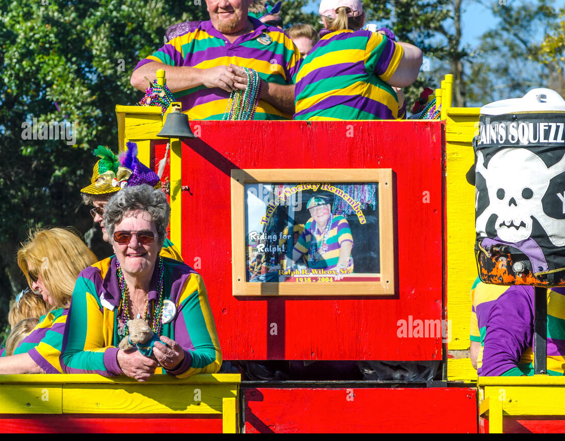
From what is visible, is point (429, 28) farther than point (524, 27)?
No

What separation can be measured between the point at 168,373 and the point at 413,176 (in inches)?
68.2

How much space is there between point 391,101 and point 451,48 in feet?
37.3

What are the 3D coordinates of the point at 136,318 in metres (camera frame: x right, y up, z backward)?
(-0.57, -0.38, -3.22)

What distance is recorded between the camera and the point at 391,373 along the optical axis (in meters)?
4.39

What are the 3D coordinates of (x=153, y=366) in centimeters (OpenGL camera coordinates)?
(-49, -55, -312)

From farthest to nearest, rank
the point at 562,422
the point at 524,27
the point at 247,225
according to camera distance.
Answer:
the point at 524,27, the point at 247,225, the point at 562,422

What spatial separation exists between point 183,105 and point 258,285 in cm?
136

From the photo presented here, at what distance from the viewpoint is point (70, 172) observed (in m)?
13.5

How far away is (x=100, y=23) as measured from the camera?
13.3 metres

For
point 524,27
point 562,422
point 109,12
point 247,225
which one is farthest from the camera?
point 524,27

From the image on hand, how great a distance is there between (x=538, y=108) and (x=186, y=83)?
2.22 metres

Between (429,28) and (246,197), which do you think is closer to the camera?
(246,197)

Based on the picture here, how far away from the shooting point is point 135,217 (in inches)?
138

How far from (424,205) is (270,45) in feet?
4.90

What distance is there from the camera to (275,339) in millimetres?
4214

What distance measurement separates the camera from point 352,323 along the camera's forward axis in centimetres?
420

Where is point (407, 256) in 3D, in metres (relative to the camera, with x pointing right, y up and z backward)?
(0.63, -0.18, -4.24)

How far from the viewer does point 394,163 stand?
424 centimetres

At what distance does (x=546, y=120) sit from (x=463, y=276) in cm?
124

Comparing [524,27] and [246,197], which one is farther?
[524,27]

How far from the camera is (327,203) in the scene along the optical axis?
419cm

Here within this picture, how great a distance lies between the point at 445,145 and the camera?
429 centimetres
